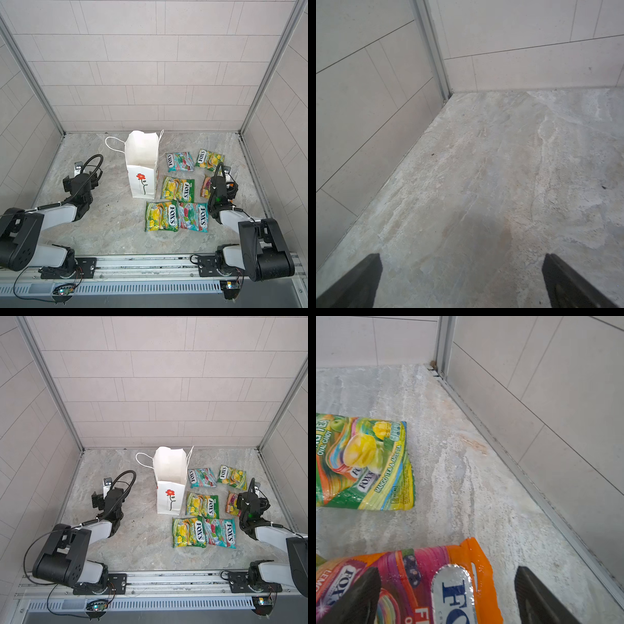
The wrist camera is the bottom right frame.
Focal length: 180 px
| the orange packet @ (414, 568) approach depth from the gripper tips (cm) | 4.6 |
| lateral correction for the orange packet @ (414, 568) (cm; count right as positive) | -2.6 |
